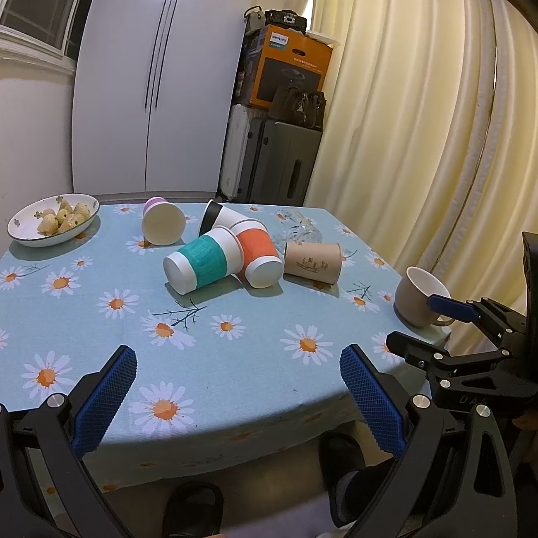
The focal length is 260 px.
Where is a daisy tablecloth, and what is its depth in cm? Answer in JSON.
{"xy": [198, 364], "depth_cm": 25.7}
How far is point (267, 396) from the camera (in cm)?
24.0
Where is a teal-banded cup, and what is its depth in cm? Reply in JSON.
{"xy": [202, 265], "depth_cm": 31.8}
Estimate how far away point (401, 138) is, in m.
0.83
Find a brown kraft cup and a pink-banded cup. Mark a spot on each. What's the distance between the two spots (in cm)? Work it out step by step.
Brown kraft cup: pixel (313, 262), depth ≈ 38.0 cm
Pink-banded cup: pixel (162, 222), depth ≈ 40.4 cm
Difference across the image ≈ 25.0 cm
Depth difference = 40.4 − 38.0 = 2.4 cm
Total distance = √(difference across the image² + depth difference²) = √(25.0² + 2.4²) = 25.1 cm
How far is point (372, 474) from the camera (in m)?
0.34
